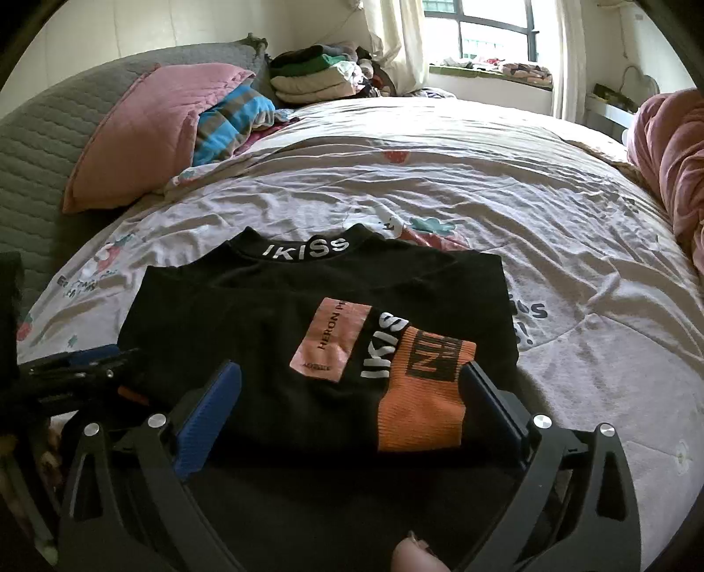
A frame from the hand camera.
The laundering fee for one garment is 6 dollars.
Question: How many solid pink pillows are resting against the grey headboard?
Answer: There is one solid pink pillow.

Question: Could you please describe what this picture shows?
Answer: A folded black garment with white lettering and an orange ribbed section lies on a bed in front of a gripper, with pillows, piled fabrics and a window in the background.

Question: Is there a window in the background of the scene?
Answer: Yes, there is.

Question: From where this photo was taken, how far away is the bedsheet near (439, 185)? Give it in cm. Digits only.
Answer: 35.4

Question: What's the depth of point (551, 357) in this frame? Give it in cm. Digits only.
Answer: 16.5

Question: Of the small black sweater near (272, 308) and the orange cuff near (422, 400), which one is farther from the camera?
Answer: small black sweater

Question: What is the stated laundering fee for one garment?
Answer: The stated laundering fee is 6 dollars.

